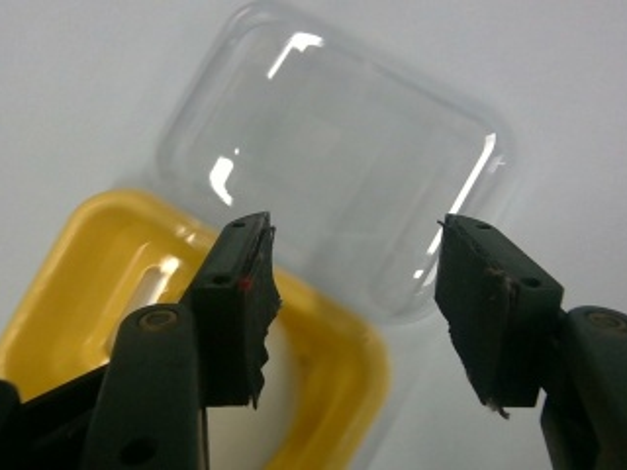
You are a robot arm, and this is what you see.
lens-to-pixel <93, 339> distance ... 17.5 centimeters
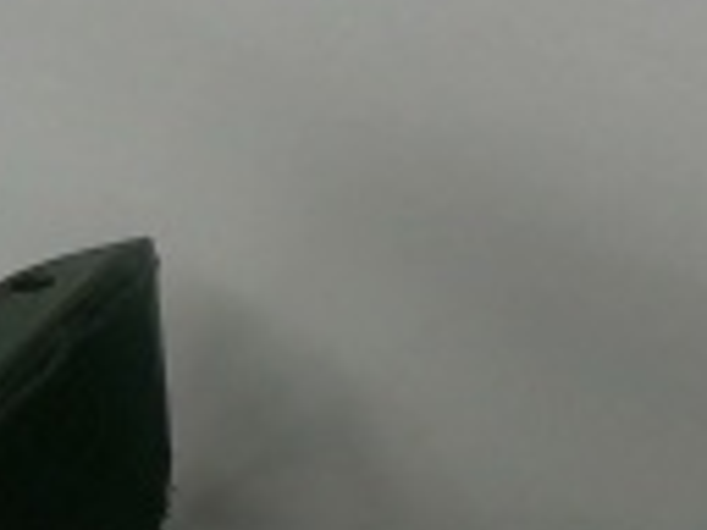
lens-to-pixel <632, 328> distance ... 12.0 centimeters
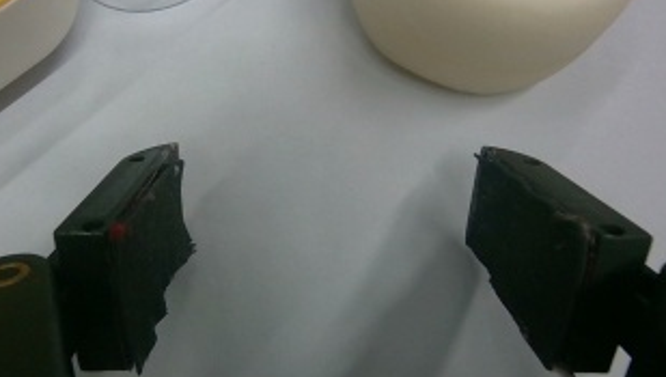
lens-to-pixel <643, 225> distance ... 12.1 centimeters
